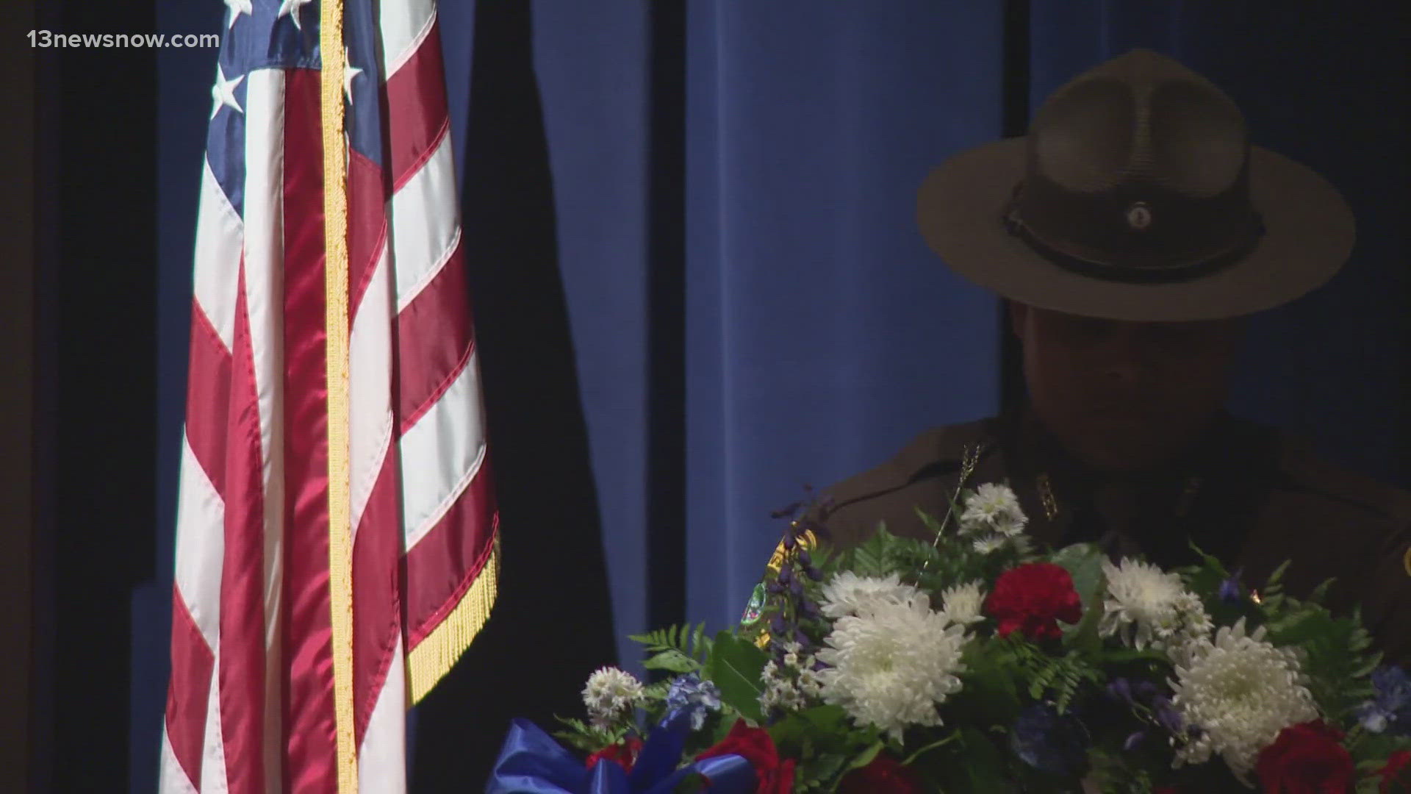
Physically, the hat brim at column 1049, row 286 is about 1.2 ft in length.
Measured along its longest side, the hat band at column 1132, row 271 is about 0.7 ft.
